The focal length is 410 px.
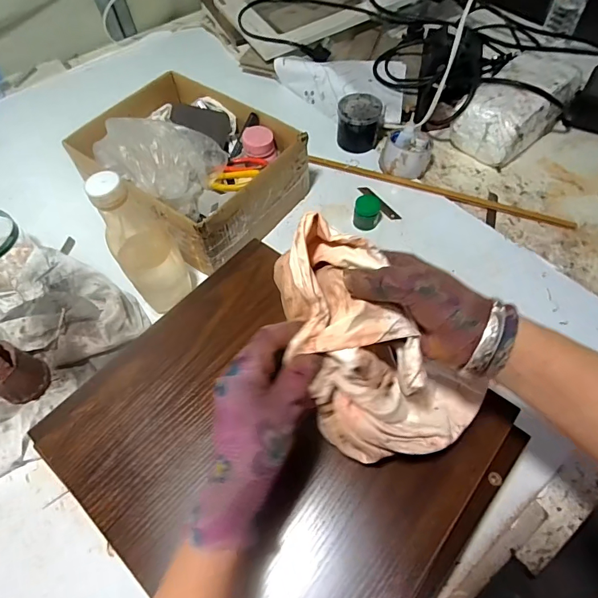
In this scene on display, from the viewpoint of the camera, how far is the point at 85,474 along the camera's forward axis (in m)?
0.402

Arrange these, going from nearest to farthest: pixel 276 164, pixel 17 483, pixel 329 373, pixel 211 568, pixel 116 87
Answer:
1. pixel 211 568
2. pixel 329 373
3. pixel 17 483
4. pixel 276 164
5. pixel 116 87

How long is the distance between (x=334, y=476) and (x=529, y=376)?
19.9cm

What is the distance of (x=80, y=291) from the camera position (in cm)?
63.8

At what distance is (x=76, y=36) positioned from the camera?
102.8 cm

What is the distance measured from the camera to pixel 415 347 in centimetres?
32.3

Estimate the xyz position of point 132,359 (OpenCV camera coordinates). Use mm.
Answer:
(-191, 70, 468)

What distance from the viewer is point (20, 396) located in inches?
20.90

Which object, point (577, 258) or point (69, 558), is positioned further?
point (577, 258)

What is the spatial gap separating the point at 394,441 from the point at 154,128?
58.4cm

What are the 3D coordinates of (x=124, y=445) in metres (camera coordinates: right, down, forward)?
(-0.178, 0.149, 0.416)

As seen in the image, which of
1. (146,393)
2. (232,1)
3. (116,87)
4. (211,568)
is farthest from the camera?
(232,1)

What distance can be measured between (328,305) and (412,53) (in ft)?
3.064

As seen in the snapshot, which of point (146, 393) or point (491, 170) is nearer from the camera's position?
point (146, 393)

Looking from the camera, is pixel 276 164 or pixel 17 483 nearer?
pixel 17 483

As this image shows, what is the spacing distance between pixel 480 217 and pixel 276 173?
370 mm

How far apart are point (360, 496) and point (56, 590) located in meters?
0.348

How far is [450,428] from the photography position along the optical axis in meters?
0.374

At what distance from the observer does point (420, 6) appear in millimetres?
1139

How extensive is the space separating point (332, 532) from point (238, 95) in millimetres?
929

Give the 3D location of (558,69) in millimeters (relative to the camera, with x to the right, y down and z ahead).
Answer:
(494, -437, 775)

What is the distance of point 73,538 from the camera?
1.531ft

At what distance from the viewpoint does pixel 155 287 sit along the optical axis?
56.8 centimetres
